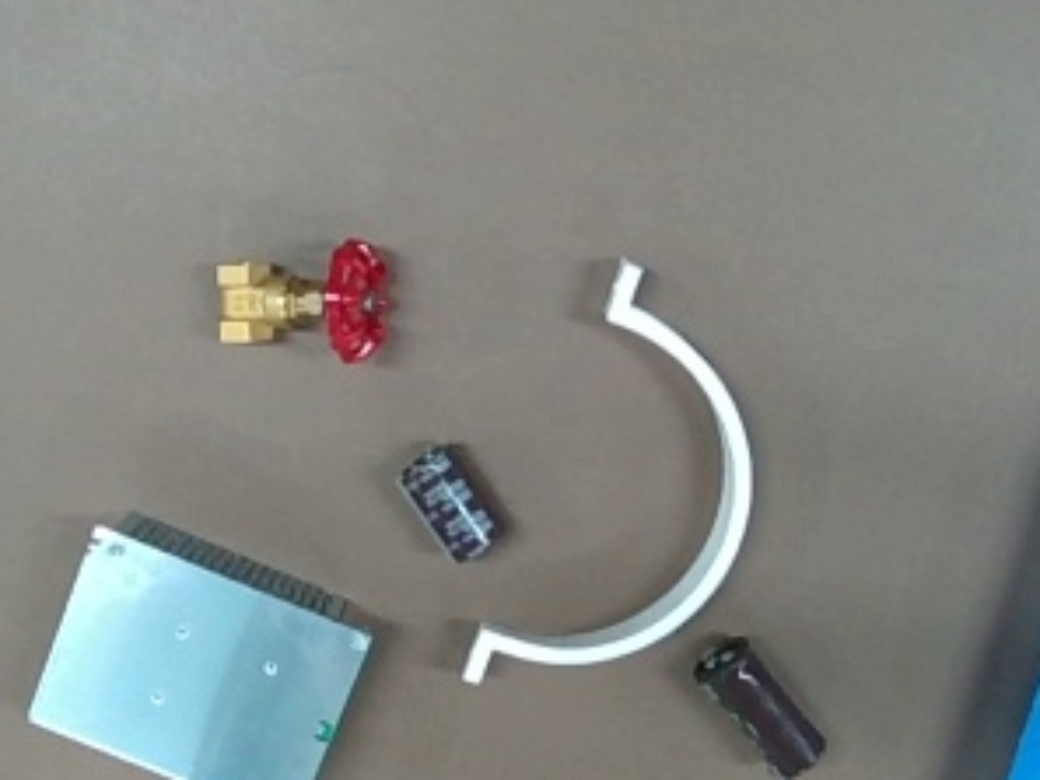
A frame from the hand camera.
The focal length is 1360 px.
**Question:** If a push sent the red-handled valve sliding toward the white curved clip, which direction would it head from the camera's viewpoint, left or right?
**Answer:** Right.

**Question:** For a grab at the centre of this view, which way would the grab be too far relative to the metal box at (201, 676), right or left?
**Answer:** Right.

**Question:** To make space for a caption beside the red-handled valve, away from the white curved clip, should the image be padded on the left or right edge?
**Answer:** Left.

**Question:** Is the metal box at (201, 676)'s pixel x-coordinate less than half the image width?
**Answer:** Yes.

**Question:** Which of the white curved clip or the red-handled valve would a wiper moving upward from the image's bottom border reach sooner?
**Answer:** The white curved clip.

